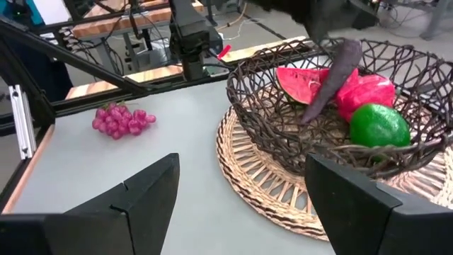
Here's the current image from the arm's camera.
The gripper lines up with the dark eggplant at <331, 73> by moving to the right.
Taking the green pepper at <379, 125> as reference, the watermelon slice at <305, 83> appears on the left side in the photo.
In image terms, the vertical direction the watermelon slice at <305, 83> must move to reach the green pepper at <379, 125> is down.
